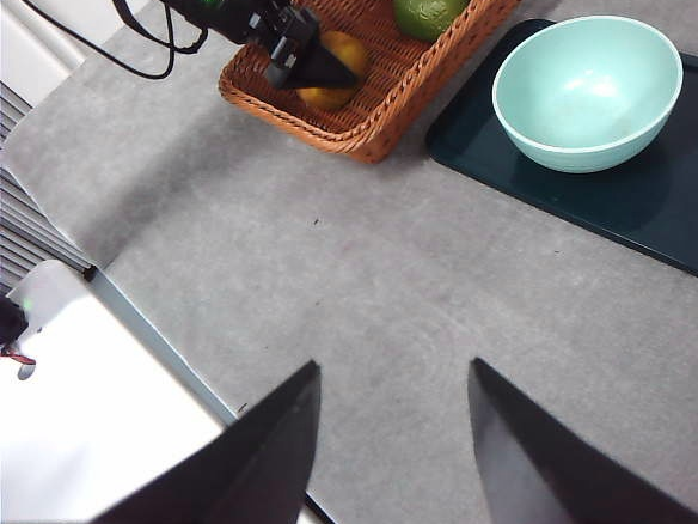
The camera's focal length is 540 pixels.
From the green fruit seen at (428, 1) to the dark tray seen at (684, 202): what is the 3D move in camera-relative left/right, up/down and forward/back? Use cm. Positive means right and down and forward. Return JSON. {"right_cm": 16.2, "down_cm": 17.8, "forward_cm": -9.9}
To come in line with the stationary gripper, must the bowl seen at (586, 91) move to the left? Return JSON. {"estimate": true}
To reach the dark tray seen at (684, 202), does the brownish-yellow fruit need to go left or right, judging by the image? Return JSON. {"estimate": "right"}
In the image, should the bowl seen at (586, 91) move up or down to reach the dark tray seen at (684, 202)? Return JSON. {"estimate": "down"}
